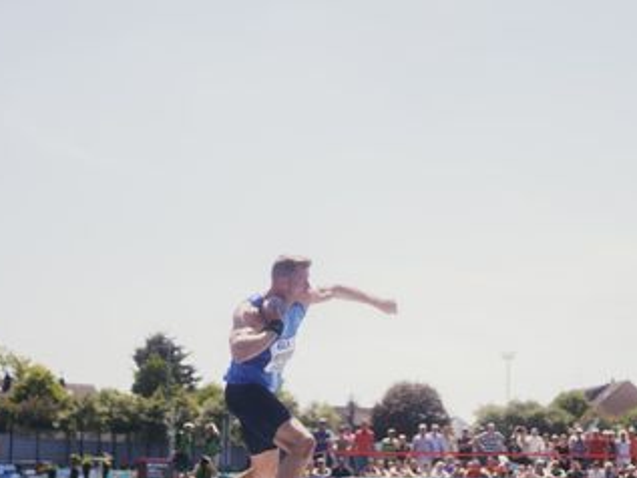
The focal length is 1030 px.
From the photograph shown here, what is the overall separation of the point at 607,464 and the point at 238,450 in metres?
46.7

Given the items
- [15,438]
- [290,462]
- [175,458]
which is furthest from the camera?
[15,438]

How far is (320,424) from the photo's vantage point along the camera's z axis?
1302 inches

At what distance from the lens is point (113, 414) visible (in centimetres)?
7992

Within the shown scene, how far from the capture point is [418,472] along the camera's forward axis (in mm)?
32119

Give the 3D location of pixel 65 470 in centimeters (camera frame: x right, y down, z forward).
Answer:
(-1191, 1098, 4919)

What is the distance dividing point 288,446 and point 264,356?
62 centimetres

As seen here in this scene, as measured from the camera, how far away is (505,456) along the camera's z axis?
1179 inches

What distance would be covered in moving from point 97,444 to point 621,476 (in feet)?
183

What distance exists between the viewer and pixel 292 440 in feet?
21.9

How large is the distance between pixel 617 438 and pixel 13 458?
48956mm

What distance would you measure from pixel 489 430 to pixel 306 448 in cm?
2630

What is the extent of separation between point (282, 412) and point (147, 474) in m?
30.0

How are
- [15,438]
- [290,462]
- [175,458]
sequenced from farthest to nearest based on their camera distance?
[15,438] > [175,458] > [290,462]

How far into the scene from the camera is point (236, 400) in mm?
6836

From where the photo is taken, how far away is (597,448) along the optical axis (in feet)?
95.9

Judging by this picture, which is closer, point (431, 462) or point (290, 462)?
point (290, 462)

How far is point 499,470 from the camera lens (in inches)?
1205

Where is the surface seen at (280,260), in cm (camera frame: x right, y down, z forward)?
(-25, 14, 692)

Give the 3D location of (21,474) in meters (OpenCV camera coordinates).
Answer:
(-10.46, 8.34, 36.84)

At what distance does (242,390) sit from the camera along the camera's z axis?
268 inches
